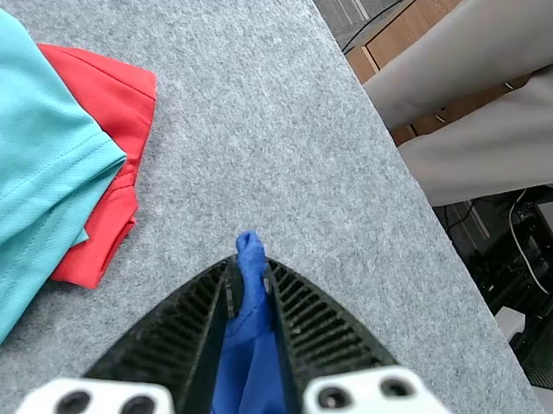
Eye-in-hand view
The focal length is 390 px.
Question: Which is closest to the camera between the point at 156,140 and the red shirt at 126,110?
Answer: red shirt at 126,110

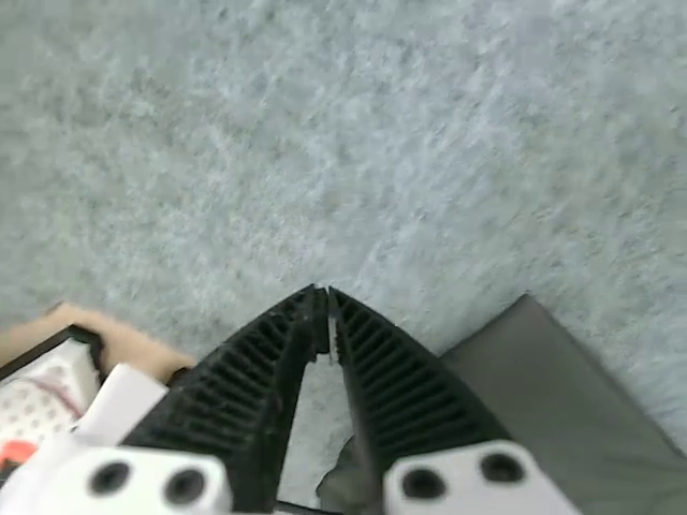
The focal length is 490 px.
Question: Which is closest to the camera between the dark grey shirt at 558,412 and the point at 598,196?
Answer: point at 598,196

